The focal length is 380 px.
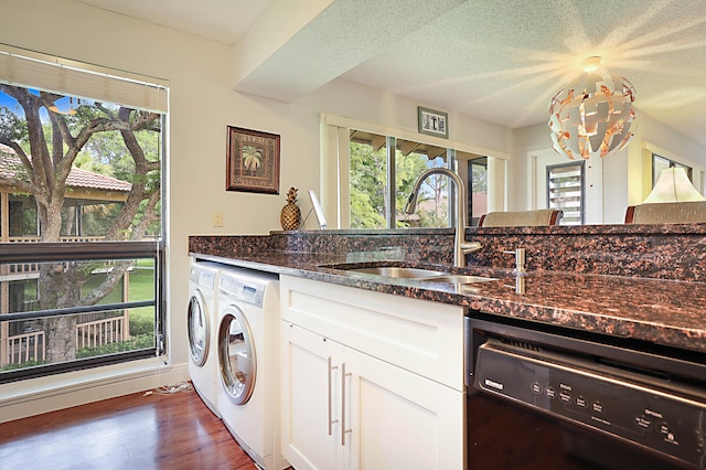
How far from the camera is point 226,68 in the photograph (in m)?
2.68

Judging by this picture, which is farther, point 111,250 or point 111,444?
point 111,250

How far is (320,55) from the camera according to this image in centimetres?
220

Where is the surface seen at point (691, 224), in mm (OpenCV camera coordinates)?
(906, -28, 1010)

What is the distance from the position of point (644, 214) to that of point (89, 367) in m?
2.94

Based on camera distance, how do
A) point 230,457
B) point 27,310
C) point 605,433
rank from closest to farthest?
point 605,433, point 230,457, point 27,310

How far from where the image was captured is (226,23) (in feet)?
7.92

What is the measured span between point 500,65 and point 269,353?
2.89 meters

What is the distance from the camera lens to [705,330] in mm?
495

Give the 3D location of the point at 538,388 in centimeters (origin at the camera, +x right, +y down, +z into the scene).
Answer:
(32, 27, 65)

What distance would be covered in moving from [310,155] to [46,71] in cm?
171

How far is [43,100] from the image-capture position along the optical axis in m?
2.15

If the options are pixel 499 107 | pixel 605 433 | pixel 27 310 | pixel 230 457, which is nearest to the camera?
pixel 605 433

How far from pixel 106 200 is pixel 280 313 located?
5.33 feet

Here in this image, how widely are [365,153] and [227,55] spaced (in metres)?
1.44

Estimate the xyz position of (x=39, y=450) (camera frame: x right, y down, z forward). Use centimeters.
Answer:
(-142, 97, 170)

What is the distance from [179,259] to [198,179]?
556 mm

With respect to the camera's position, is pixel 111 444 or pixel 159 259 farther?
pixel 159 259

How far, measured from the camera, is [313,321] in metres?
1.29

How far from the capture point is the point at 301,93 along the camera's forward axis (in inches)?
109

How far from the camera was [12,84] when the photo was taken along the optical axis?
200cm

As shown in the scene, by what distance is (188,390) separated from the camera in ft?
7.78

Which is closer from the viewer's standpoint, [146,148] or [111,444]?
[111,444]
